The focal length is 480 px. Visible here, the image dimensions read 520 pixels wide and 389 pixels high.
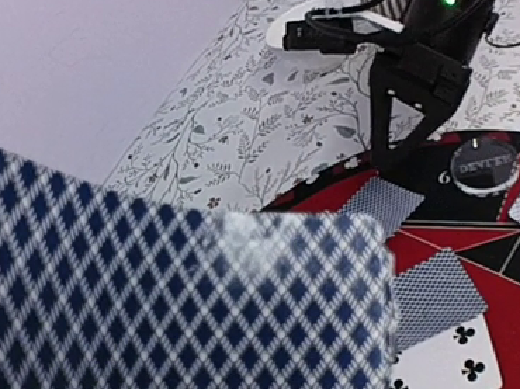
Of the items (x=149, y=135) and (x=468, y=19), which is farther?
(x=149, y=135)

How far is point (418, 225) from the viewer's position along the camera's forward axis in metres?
0.37

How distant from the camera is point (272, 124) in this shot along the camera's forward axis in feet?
1.87

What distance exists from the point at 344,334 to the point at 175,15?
2.597 feet

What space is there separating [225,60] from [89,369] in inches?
29.09

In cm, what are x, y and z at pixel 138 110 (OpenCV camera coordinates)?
(-18.6, -13.2, 71.7)

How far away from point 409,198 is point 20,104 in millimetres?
484

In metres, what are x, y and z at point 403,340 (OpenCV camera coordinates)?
(0.101, 0.100, 0.312)

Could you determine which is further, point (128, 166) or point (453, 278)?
point (128, 166)

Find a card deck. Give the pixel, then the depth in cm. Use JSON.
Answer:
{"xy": [170, 384], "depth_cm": 5.3}

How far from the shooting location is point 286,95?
59.3 centimetres

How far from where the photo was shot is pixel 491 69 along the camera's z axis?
45.5cm

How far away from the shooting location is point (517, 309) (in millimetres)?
288

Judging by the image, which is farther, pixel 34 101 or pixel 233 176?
pixel 34 101

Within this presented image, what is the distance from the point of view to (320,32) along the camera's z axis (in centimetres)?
32.9

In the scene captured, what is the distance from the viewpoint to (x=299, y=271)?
0.06 metres

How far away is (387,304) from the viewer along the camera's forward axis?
0.210ft

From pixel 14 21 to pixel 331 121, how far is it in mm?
424
